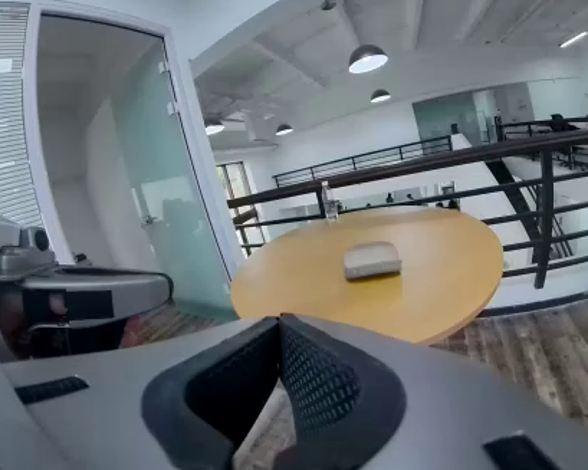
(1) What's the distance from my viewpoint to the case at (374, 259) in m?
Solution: 0.62
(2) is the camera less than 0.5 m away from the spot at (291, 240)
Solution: No
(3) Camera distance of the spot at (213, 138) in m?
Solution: 4.88
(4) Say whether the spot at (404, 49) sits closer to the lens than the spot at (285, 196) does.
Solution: No
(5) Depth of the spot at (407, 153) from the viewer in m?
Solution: 5.55
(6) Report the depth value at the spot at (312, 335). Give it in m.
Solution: 0.09
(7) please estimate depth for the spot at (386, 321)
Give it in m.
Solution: 0.45
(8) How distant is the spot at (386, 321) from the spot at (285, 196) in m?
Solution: 1.16
